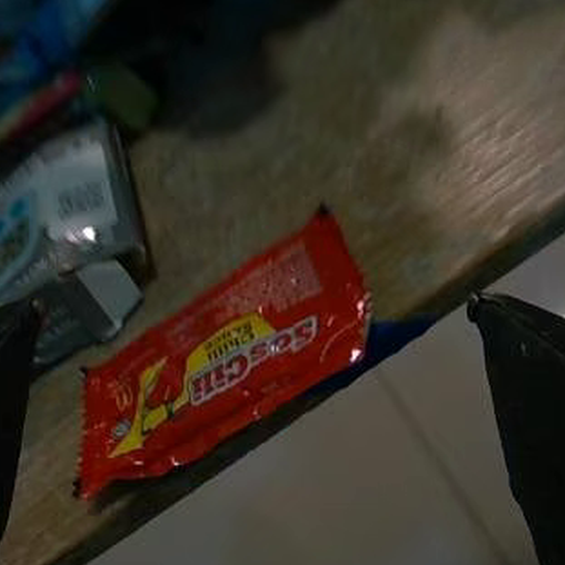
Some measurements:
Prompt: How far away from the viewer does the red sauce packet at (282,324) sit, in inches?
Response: About 6.5 inches.

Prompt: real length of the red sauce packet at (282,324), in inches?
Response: 3.0 inches or so.

